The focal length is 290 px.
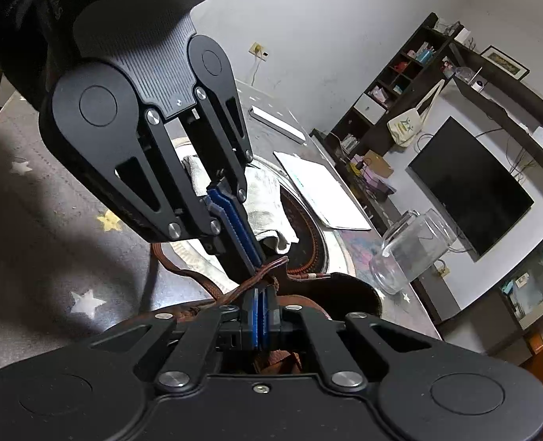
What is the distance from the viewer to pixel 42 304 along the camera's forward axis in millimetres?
146

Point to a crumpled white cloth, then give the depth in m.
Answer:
[264,195], 0.408 m

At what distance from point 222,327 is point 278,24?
2.270 meters

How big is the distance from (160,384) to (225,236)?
0.113m

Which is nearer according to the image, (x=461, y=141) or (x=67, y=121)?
(x=67, y=121)

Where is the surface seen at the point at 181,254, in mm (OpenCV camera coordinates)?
(-82, 31, 261)

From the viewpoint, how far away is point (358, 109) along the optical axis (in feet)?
8.406

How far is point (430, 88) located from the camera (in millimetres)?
2197

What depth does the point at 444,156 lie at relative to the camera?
216.0 centimetres

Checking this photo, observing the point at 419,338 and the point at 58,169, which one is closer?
the point at 419,338

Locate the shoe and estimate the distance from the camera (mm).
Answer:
(352, 294), 244 mm

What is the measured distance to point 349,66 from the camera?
2277 millimetres

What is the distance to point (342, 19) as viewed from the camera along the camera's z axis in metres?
1.905

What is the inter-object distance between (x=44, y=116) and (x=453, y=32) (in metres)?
2.881

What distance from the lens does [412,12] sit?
194.2 centimetres

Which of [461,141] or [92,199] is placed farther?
[461,141]

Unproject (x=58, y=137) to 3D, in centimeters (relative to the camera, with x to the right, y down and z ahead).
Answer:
(-7.7, -3.0, 8.3)

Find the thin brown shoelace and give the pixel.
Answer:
(198, 278)

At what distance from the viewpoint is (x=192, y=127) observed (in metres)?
0.156

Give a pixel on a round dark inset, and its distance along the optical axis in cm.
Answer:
(312,235), 44.3 cm

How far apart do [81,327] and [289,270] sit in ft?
0.790
